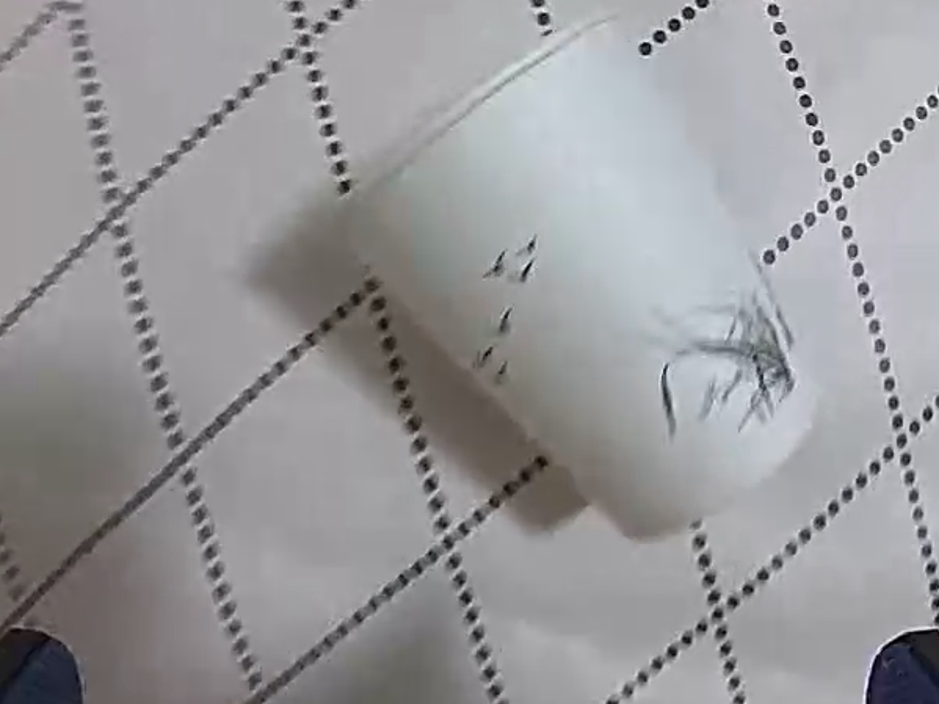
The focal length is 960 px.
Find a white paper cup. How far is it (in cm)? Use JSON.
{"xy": [588, 293], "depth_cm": 15.7}
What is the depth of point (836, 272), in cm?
21.5
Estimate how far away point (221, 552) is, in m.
0.218
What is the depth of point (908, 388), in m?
0.214
